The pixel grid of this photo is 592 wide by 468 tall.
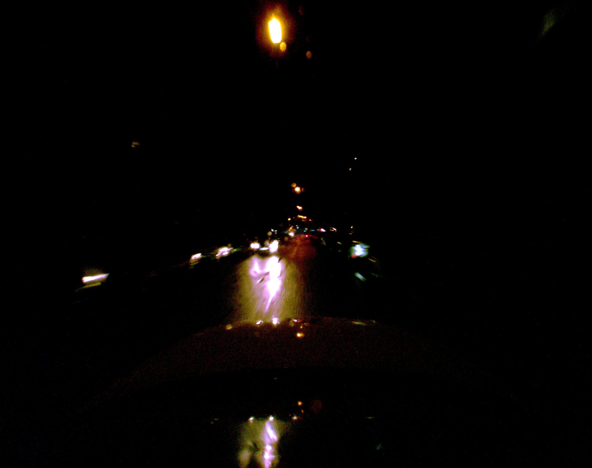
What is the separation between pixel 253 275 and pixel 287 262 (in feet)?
13.3

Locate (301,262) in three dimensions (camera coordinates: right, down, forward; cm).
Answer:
(6, 155, 1151)

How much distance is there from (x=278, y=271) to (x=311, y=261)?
11.9 ft

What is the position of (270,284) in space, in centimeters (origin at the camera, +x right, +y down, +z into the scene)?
(-90, 154, 673)

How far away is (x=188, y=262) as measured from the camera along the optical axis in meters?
10.1

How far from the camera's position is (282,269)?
9558 millimetres

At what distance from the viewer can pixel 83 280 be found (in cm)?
502

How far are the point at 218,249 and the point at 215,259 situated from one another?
0.68m

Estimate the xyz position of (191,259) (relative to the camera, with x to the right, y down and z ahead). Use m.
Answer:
(-5.09, 1.23, 10.32)

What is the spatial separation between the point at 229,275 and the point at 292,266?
3245 millimetres

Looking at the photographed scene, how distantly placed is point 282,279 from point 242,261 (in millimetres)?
5561

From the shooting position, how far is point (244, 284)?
668cm

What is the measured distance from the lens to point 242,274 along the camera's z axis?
8.28m

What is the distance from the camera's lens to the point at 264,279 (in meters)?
7.50

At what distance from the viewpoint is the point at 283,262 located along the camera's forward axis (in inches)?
474

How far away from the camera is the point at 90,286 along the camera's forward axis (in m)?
5.11

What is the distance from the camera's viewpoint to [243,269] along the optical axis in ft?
31.0
